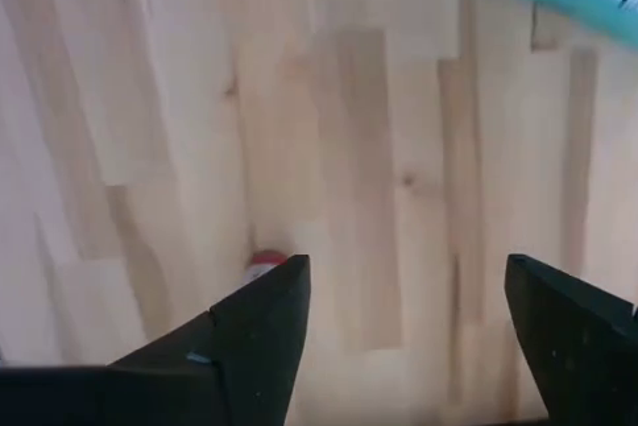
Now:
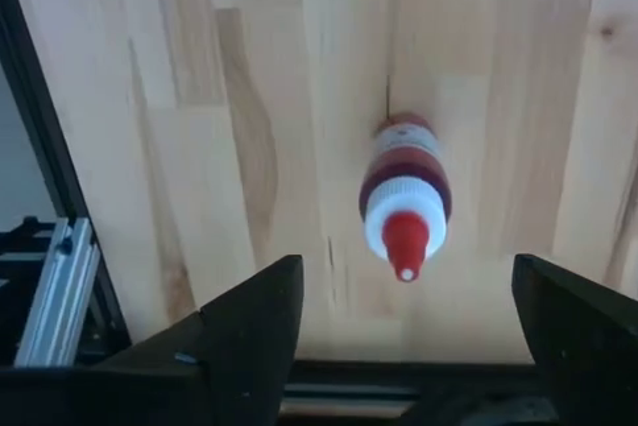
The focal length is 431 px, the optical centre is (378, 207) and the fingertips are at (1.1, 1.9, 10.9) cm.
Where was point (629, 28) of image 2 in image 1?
[423, 177]
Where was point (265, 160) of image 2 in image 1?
[158, 295]
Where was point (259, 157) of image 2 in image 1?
[152, 294]
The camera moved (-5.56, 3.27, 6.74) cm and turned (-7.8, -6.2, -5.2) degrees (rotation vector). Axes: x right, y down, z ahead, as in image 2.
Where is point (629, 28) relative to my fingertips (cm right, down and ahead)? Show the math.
Same point in image 1: (423, 177)
Lens distortion: small
Without the rotation = (423, 177) rotated by (7.8, 6.2, 5.2) degrees = (478, 123)
Parallax in x = 478 − 629 = -151 px
Pixels from centre = 478 − 378 = 100 px
Depth = (focal length × move right − pixels from centre × move ahead) / parallax = (431 × (-5.56) − 100 × 6.74) / (-151) = (-2396.36 − 674) / (-151) = -3070.36 / (-151) = 20.3 cm
Right of the camera ≈ 12.0 cm
Down from the camera ≈ -8.6 cm
From the fingertips = (right, down, depth) − fingertips = (12.0, -8.6, 20.3) − (1.1, 1.9, 10.9) = (10.9, -10.5, 9.4) cm
Is that point where the fingertips would close? no
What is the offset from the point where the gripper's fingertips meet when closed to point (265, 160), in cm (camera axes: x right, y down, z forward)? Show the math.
Same point in image 1: (158, 295)
Lens distortion: small
Without the rotation = (158, 295) rotated by (7.8, 6.2, 5.2) degrees = (213, 216)
Parallax in y = 216 − 160 = 56 px
Pixels from centre = 216 − 207 = 9 px
Depth = (focal length × move down − pixels from centre × move ahead) / parallax = (431 × 3.27 − 9 × 6.74) / 56 = (1409.37 − 60.66) / 56 = 1348.71 / 56 = 24.1 cm
Right of the camera = (x − centre x) × depth / focal length = (265 − 378) × 24.1 / 431 = -6.3 cm
Down from the camera = (y − centre y) × depth / focal length = (160 − 207) × 24.1 / 431 = -2.6 cm
From the fingertips = (right, down, depth) − fingertips = (-6.3, -2.6, 24.1) − (1.1, 1.9, 10.9) = (-7.4, -4.5, 13.2) cm
Is that point where the fingertips would close? no
